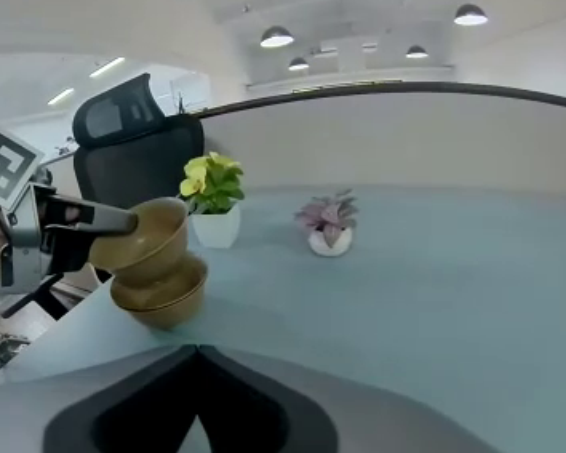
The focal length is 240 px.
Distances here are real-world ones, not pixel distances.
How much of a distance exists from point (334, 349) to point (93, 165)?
33.27 inches

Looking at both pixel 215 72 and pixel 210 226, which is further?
pixel 215 72

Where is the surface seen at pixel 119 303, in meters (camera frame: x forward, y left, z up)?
(0.205, 0.166, -0.083)

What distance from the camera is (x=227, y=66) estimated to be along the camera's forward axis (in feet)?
15.204

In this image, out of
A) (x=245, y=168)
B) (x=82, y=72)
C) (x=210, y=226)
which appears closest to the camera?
(x=210, y=226)

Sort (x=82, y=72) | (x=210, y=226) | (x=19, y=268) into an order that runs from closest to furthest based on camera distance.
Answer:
(x=19, y=268)
(x=210, y=226)
(x=82, y=72)

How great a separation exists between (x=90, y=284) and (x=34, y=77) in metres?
4.558

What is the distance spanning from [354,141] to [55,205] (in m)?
0.640

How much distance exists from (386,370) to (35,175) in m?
0.369

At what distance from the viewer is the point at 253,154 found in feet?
2.228

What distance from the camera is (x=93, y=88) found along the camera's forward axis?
3480mm

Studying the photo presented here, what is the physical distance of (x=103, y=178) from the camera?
629 millimetres

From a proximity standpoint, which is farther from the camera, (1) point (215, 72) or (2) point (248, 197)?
(1) point (215, 72)

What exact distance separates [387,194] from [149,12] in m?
3.921

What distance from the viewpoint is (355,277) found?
320 millimetres

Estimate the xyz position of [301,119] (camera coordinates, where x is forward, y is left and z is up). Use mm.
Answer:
(619, -57, 277)

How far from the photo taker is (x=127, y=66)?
11.257 feet

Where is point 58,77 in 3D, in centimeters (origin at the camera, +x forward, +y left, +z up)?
(284.8, 403.8, 300.5)

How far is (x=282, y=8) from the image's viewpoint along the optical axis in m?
3.594

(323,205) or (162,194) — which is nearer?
(323,205)

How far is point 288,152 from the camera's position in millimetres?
663

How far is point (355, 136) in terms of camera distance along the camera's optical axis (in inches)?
24.28

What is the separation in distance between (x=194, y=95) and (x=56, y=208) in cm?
506.2
